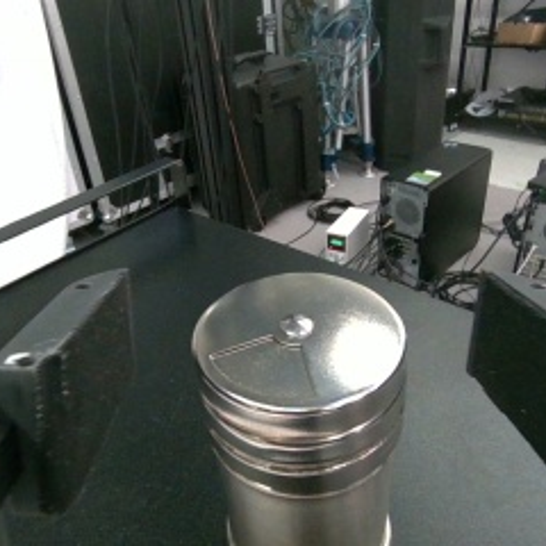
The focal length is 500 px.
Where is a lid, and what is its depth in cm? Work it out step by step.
Pixel: (299, 337)
Endpoints: (196, 357), (401, 357)
Size in the image = 401 - 196 = 205 px
Actual size ≈ 3.7 cm
Depth = focal length * actual size / size in the image = 500 * 3.7 / 205 = 9.0 cm
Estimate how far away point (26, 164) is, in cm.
159.3
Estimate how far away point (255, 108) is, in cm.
178.2
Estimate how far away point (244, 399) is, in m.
0.083
